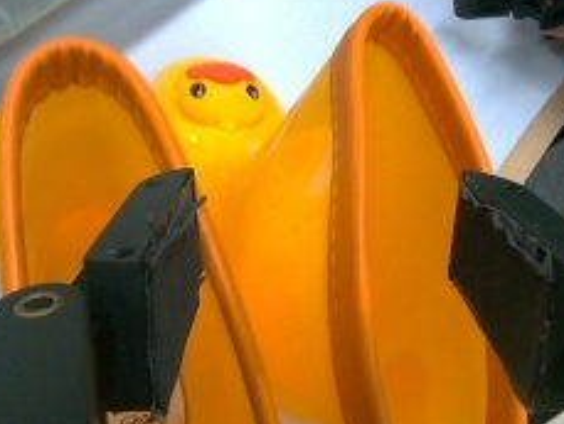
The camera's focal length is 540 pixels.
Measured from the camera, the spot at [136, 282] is 76 mm away.
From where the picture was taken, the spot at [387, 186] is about 206 mm away.
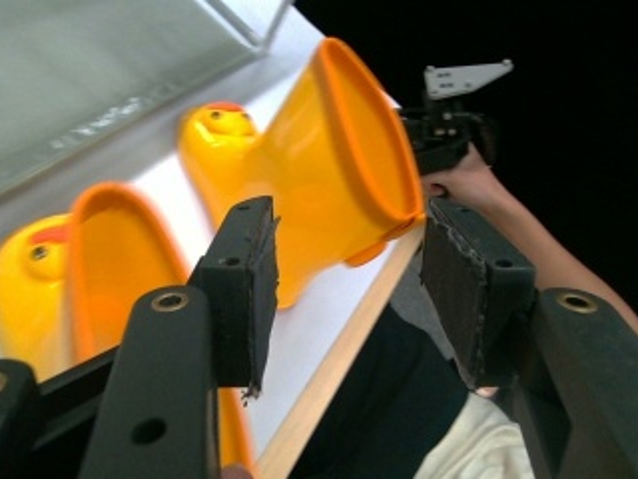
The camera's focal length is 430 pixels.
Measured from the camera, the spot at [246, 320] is 81 mm away.
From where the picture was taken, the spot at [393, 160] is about 280 mm away.
